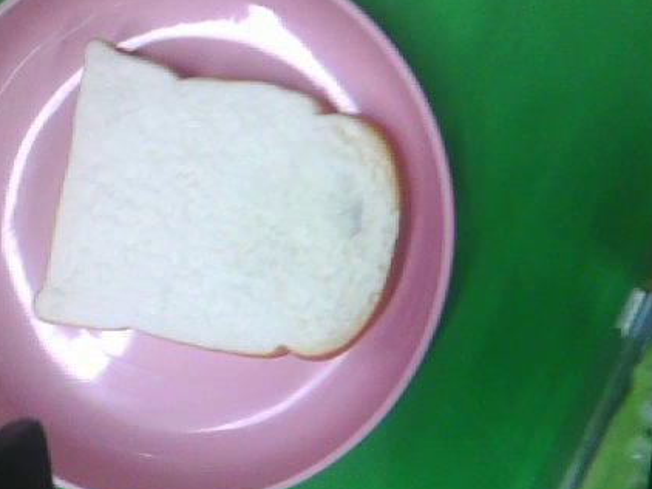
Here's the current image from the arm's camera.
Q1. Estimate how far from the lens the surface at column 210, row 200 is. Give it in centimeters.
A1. 28.6

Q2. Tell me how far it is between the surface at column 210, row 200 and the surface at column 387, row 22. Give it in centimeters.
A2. 10.0

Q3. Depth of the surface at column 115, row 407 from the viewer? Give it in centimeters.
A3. 31.4

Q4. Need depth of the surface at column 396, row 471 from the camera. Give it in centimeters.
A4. 31.8

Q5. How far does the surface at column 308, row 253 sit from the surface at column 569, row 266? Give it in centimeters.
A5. 10.7

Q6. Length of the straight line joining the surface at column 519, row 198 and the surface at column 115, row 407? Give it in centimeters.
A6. 18.4

